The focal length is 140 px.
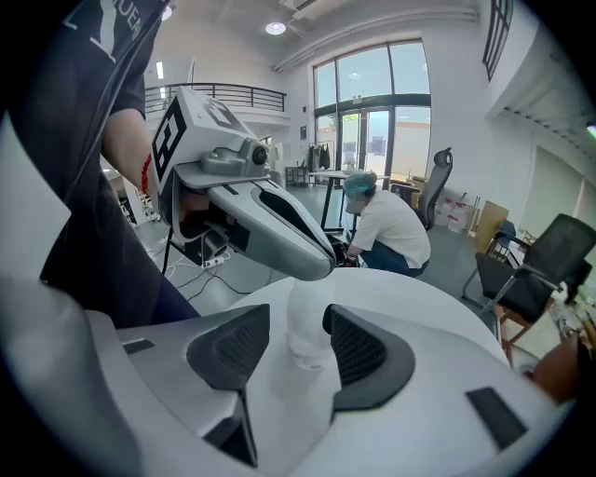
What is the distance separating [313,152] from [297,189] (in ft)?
4.492

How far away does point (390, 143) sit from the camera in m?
2.859

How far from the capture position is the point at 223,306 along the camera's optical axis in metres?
1.198

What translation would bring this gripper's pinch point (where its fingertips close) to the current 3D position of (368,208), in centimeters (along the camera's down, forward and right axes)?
(-23.4, 72.1, 43.6)

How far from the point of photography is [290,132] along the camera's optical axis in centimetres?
471.4

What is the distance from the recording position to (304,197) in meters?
3.651

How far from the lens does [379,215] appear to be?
30.66 inches

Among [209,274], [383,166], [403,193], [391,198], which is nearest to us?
[391,198]

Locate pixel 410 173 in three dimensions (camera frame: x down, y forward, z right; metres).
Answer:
(-1.560, 2.781, 2.716)

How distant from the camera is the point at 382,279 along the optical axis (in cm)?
24.7

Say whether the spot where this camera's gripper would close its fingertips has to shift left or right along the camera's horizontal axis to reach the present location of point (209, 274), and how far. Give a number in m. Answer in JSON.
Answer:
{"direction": "left", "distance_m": 1.098}

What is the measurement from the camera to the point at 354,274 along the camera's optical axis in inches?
9.93

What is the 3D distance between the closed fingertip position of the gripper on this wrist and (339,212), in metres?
2.646

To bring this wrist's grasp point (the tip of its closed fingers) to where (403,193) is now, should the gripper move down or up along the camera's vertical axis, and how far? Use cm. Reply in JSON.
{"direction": "up", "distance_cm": 42.5}

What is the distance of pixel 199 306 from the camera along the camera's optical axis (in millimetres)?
1165

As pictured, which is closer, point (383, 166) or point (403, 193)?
point (403, 193)

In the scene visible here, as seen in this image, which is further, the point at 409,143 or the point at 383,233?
the point at 409,143

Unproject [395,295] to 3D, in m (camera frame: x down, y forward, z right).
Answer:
(0.111, 0.225, 0.180)

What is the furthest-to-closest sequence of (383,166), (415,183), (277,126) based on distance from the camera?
(277,126), (383,166), (415,183)

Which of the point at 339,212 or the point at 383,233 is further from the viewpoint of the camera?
the point at 339,212

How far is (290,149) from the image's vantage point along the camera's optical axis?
502.4cm

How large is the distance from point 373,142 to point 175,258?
5112mm

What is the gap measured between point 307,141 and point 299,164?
0.915 meters

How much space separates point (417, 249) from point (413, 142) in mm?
3518

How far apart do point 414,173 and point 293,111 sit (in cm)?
460.2

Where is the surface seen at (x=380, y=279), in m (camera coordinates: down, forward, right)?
(0.084, 0.247, 0.157)

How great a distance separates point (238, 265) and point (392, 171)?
13.326ft
